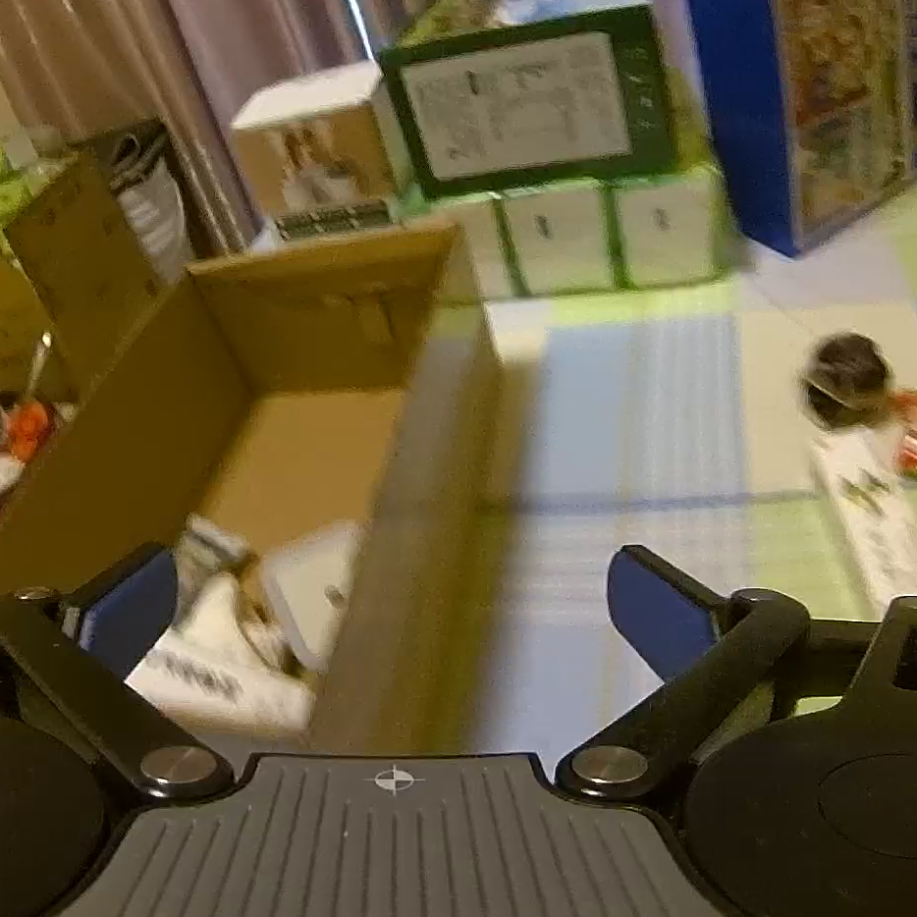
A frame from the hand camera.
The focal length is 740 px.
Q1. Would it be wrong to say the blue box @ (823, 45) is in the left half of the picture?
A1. Yes.

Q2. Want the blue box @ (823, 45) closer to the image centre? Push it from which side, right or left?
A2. Right.

